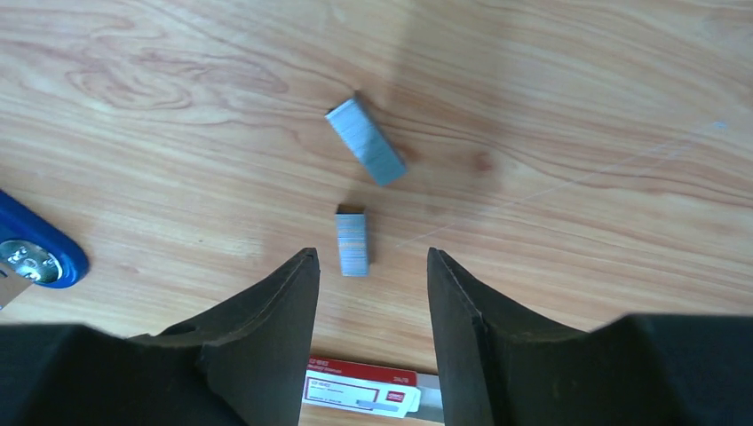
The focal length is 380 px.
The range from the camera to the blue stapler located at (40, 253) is 7 inches.
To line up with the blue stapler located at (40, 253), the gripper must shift left.
